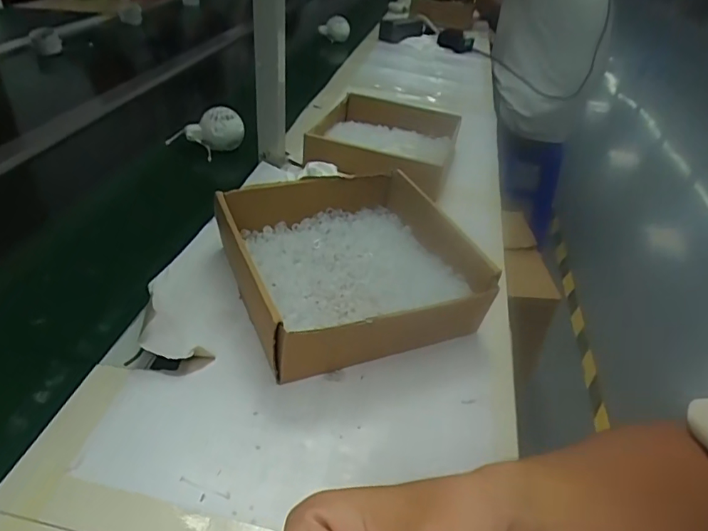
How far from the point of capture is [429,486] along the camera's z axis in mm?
220

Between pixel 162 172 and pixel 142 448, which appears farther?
pixel 162 172

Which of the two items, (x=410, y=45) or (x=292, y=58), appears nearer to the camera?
(x=410, y=45)

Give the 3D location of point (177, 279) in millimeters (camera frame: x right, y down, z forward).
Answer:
(-166, 13, 472)

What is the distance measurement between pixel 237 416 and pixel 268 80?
1.366 feet

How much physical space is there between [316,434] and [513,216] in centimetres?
101.5

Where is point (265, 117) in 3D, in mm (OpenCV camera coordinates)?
(-116, -193, 654)

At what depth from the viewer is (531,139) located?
4.922 feet

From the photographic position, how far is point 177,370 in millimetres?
403

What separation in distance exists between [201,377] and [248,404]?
1.78 inches

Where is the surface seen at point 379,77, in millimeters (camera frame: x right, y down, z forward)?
(59, -426, 1136)

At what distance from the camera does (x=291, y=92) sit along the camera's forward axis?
157.2 centimetres

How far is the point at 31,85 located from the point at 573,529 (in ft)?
4.160

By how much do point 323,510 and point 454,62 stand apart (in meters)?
1.159

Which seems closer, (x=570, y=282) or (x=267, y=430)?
(x=267, y=430)

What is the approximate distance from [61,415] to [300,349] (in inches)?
6.99

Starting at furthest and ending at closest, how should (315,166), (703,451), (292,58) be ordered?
1. (292,58)
2. (315,166)
3. (703,451)

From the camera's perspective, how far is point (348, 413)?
38.9 centimetres

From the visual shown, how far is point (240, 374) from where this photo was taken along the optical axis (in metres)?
0.413

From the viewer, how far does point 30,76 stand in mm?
1062

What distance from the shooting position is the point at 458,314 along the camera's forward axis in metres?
0.440

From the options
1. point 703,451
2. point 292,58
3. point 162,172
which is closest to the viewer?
point 703,451

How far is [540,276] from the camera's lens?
1262 millimetres
